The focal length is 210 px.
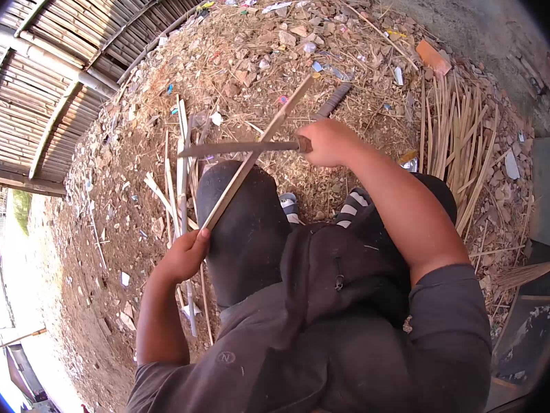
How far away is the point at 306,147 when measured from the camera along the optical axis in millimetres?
372

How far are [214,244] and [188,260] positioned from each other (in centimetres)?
7.4

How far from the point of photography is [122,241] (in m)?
0.954

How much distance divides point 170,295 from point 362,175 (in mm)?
389

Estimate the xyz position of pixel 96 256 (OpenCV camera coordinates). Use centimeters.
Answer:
(-117.6, 33.6, 99.6)

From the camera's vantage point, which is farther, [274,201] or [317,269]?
[274,201]

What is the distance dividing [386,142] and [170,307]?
873mm

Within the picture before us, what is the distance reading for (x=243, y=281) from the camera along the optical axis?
0.398 meters

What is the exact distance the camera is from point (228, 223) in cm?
39.4

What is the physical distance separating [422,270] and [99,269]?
157.1 centimetres

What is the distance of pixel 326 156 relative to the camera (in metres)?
0.356

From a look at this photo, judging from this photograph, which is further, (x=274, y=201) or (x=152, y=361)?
(x=274, y=201)

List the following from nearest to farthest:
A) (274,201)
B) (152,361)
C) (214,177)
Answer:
(152,361)
(214,177)
(274,201)

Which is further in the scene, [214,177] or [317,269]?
[214,177]

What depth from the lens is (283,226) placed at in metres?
0.468

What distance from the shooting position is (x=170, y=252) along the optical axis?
340 millimetres

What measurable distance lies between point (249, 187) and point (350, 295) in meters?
0.260

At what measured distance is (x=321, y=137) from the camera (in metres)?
0.350

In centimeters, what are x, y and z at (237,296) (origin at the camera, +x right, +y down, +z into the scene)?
(-7.5, 18.6, 40.3)

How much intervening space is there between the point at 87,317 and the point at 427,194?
2019mm

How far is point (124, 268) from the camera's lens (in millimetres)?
941

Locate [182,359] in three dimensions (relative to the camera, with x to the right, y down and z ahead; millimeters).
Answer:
(-172, 294, 296)

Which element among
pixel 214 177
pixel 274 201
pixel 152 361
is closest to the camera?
pixel 152 361
